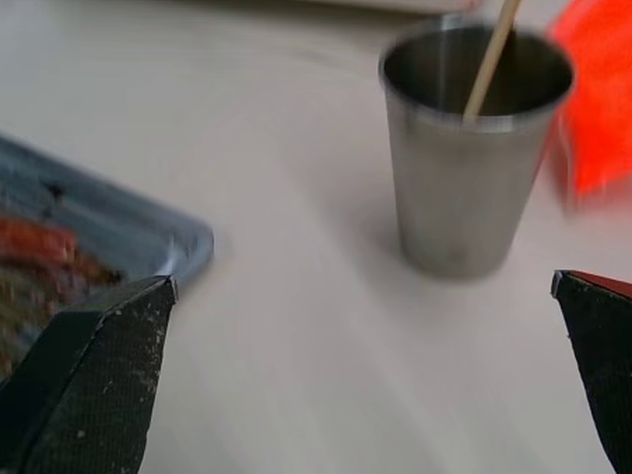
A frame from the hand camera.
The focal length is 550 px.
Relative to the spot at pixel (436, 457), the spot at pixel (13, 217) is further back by 11cm.
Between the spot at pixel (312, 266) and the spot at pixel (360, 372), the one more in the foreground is the spot at pixel (360, 372).
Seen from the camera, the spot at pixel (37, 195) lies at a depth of 32cm.
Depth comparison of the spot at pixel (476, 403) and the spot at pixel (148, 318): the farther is the spot at pixel (476, 403).
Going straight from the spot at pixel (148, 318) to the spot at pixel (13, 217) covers 25cm.
